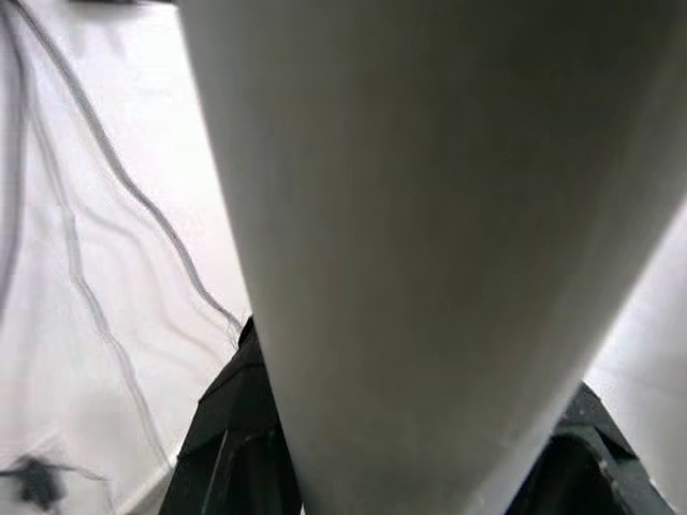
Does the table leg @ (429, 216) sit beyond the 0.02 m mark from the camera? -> Yes.
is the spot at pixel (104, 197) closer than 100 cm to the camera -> Yes.
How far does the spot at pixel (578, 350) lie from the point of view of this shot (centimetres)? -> 6.0 cm.
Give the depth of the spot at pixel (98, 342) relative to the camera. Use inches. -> 21.1 in.
